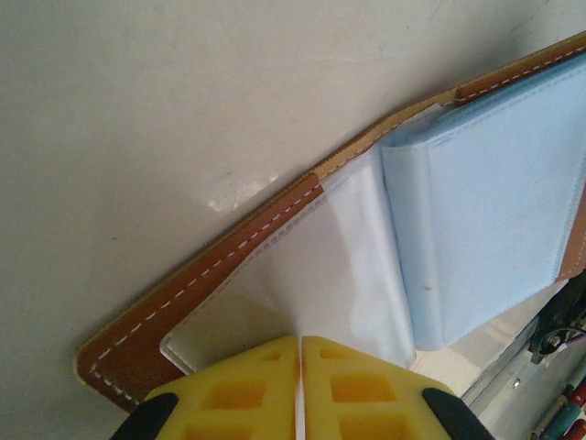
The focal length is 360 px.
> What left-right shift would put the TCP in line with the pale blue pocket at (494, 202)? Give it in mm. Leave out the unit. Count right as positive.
+55
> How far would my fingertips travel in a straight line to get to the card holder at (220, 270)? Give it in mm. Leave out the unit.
36
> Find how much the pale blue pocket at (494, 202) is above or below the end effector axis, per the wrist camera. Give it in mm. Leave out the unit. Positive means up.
+33
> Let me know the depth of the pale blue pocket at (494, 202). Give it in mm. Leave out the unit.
100
